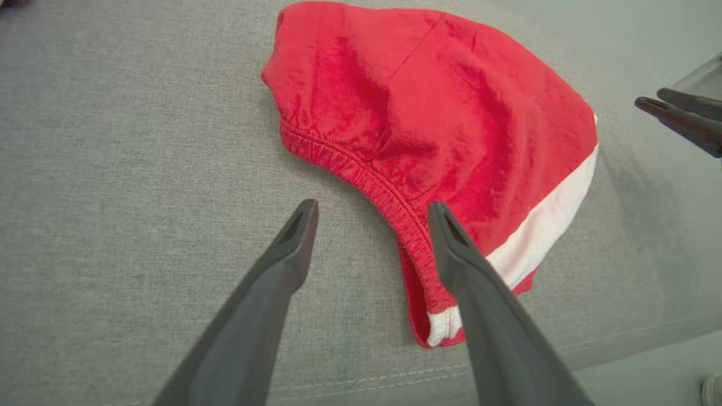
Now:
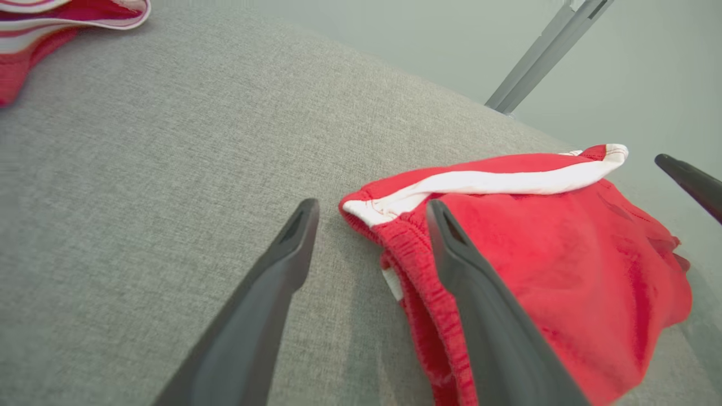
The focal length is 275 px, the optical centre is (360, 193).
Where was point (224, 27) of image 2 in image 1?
out of view
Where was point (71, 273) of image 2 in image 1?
[126, 82]
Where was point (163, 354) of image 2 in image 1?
[201, 113]
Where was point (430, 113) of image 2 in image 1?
out of view
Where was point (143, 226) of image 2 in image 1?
[160, 55]
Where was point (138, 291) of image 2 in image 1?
[173, 86]
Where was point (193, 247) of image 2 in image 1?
[198, 63]
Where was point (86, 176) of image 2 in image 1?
[108, 34]
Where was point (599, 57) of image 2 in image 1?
out of view
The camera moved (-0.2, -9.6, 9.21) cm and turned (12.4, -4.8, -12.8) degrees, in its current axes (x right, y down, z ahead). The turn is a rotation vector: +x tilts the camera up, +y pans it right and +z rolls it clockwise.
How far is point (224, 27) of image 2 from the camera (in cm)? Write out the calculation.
In image 1: out of view, so can't triangulate
Estimated depth ≈ 23.8 cm
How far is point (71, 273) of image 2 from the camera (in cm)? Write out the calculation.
In image 1: (126, 82)
Lens distortion: too large to triangulate
Estimated depth ≈ 10.7 cm
